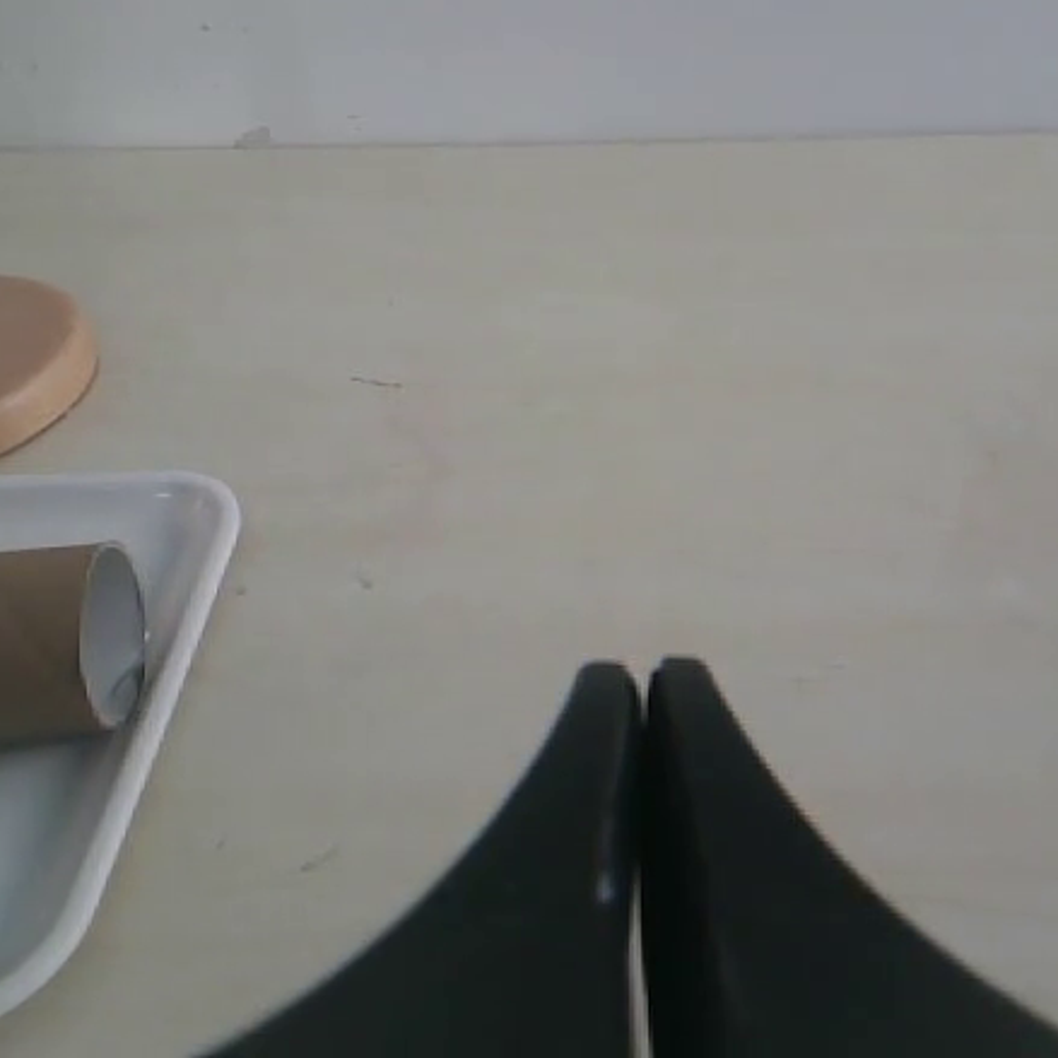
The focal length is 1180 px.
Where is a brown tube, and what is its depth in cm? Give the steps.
Location: (10, 647)
Opposite edges: (4, 551), (19, 741)
Apparent size = √((19 − 4)² + (741 − 551)²) = 191 px
Physical size ≈ 5.0 cm
Depth = focal length × physical size / apparent size = 1180 × 5.0 / 191 = 30.9 cm
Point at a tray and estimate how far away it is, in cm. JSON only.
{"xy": [6, 839], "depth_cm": 31.0}
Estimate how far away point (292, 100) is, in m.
0.653
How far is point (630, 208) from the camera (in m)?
0.604
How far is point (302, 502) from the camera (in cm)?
42.0
